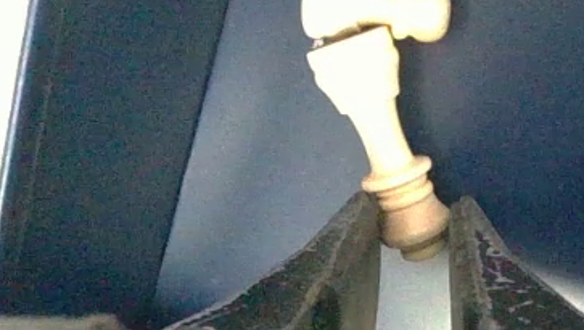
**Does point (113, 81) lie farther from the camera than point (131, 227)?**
No.

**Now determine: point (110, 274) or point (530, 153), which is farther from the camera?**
Point (110, 274).

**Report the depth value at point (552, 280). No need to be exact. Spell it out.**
Fourteen centimetres.

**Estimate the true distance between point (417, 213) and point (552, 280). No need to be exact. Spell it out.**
Three centimetres.

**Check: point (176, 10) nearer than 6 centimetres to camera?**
No.

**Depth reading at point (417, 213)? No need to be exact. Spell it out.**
Fourteen centimetres.

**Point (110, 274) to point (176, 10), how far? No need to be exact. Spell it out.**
Six centimetres.

